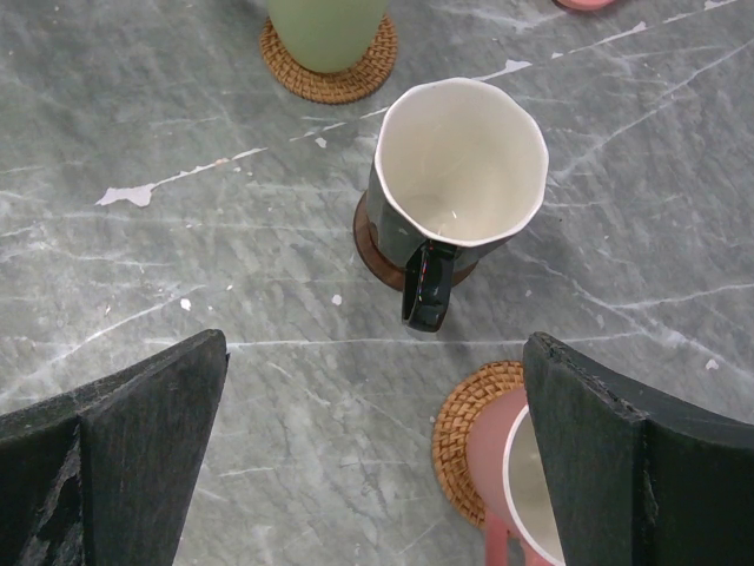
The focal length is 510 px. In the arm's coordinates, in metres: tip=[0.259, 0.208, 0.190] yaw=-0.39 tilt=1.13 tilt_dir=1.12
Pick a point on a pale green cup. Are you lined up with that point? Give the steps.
Pale green cup: at (326, 28)
Going straight down, the gripper lands at: (349, 382)
Error right in the picture ≈ -0.021 m
Error up in the picture ≈ 0.203 m
Picture right, in the arm's axes = (cos(yaw), sin(yaw)) = (cos(-0.39), sin(-0.39)) = (0.925, -0.380)
Picture up, in the arm's axes = (-sin(yaw), cos(yaw)) = (0.380, 0.925)
Move = error right × picture right + error up × picture up = -0.021 × (0.925, -0.380) + 0.203 × (0.380, 0.925) = (0.058, 0.196) m
Goal = tip + move = (0.259, 0.208) + (0.058, 0.196) = (0.317, 0.404) m
Length of the move = √(0.058² + 0.196²) = 0.204 m
Lined up (within 0.02 m)? 0.204 ≥ 0.02, so no
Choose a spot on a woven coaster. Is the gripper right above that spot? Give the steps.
Woven coaster: at (341, 87)
Going straight down, the gripper lands at: (349, 382)
Error right in the picture ≈ -0.011 m
Error up in the picture ≈ 0.205 m
Picture right, in the arm's axes = (cos(yaw), sin(yaw)) = (cos(-0.39), sin(-0.39)) = (0.925, -0.380)
Picture up, in the arm's axes = (-sin(yaw), cos(yaw)) = (0.380, 0.925)
Move = error right × picture right + error up × picture up = -0.011 × (0.925, -0.380) + 0.205 × (0.380, 0.925) = (0.068, 0.194) m
Goal = tip + move = (0.259, 0.208) + (0.068, 0.194) = (0.327, 0.402) m
Length of the move = √(0.068² + 0.194²) = 0.206 m
Lined up (within 0.02 m)? 0.206 ≥ 0.02, so no
